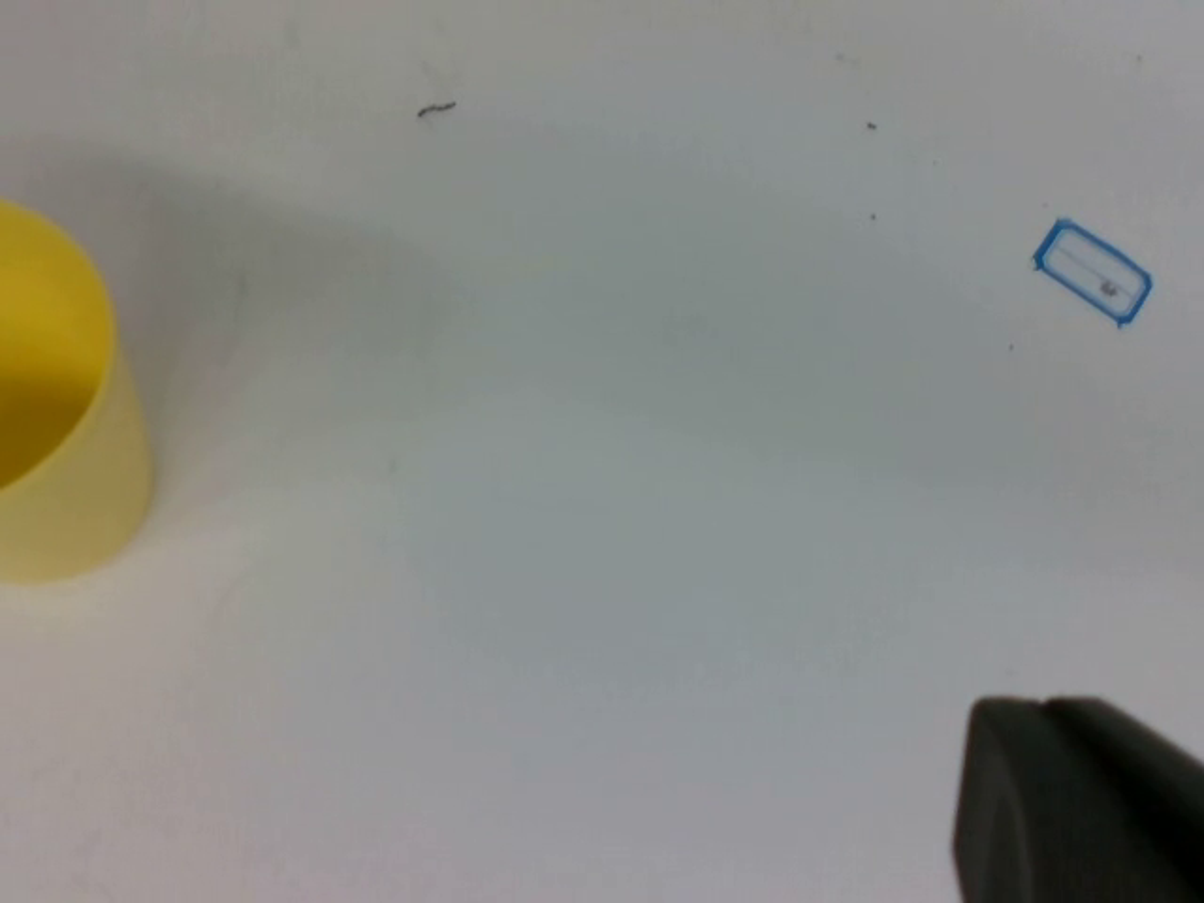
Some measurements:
The true length of the small blue-outlined label, not its pixel size, is 4.0 centimetres.
The small blue-outlined label appears at a camera distance of 39.2 centimetres.
